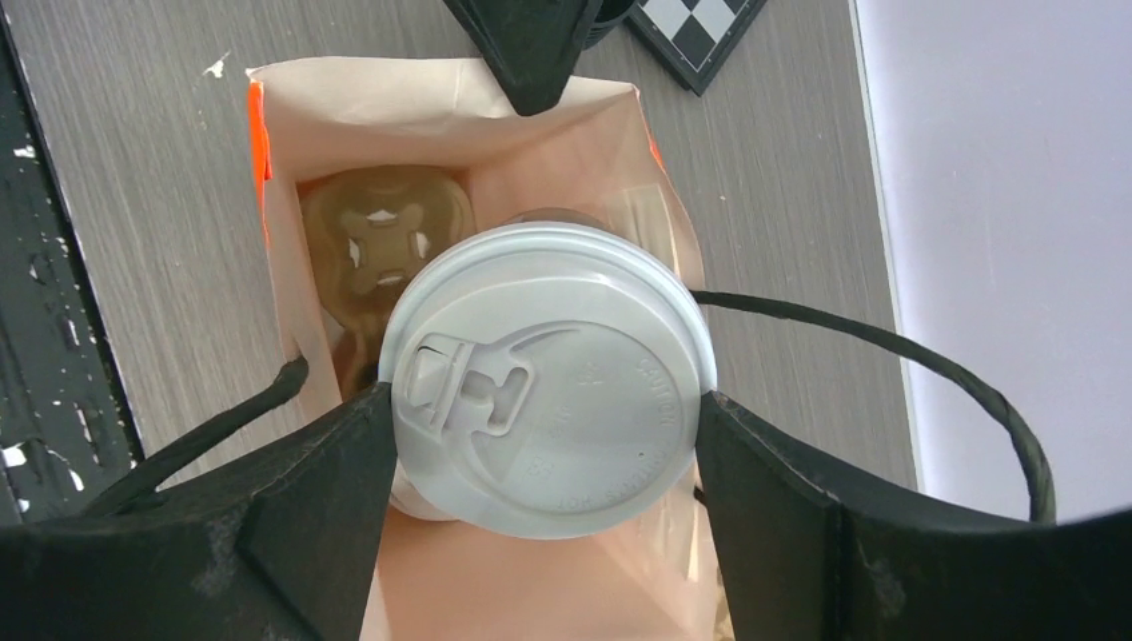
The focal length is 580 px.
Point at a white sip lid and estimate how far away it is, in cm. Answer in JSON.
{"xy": [547, 361], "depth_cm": 13.7}
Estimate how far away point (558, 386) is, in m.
0.139
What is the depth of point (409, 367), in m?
0.135
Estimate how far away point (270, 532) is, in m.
0.080
